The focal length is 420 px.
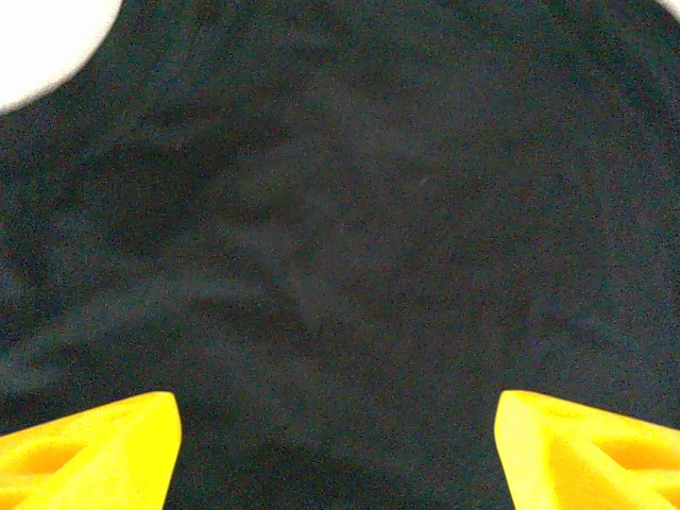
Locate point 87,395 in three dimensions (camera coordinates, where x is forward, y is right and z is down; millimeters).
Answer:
(156, -93, 53)

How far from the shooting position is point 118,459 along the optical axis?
6.9 cm

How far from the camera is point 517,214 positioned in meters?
0.268

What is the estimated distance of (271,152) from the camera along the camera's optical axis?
0.195m

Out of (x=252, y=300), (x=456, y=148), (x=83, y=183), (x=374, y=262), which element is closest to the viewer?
(x=83, y=183)

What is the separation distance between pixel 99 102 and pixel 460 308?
0.670 ft

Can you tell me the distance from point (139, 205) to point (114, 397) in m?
0.076

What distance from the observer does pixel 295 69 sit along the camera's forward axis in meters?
0.203

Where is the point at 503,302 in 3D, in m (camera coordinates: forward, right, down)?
(0.256, 0.104, 0.028)

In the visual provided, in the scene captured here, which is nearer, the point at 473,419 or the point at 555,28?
the point at 473,419

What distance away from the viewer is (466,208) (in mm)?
248

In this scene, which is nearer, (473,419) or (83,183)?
(83,183)

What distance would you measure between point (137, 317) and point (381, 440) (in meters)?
0.132

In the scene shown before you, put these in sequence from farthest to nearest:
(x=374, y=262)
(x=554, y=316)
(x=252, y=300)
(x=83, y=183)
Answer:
(x=554, y=316) → (x=374, y=262) → (x=252, y=300) → (x=83, y=183)

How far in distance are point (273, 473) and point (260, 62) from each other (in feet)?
0.619

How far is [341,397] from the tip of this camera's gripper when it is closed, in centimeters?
11.6

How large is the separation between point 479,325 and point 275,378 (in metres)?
0.127

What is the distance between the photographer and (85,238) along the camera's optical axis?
15.9cm

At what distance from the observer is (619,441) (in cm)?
7.0

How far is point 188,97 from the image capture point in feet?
0.587

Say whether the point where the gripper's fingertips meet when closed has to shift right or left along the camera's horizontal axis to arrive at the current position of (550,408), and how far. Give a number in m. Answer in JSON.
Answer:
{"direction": "right", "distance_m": 0.041}

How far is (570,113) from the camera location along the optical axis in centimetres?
29.8

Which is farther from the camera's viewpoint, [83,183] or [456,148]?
[456,148]

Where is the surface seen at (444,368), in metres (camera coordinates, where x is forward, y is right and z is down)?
(0.232, 0.062, 0.062)

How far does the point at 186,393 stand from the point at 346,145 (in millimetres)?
139

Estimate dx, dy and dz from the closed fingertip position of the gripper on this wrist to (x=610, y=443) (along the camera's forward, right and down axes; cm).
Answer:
(-2.3, 4.6, -0.3)

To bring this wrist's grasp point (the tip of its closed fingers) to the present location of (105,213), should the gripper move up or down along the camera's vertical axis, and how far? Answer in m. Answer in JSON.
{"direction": "up", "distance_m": 0.052}
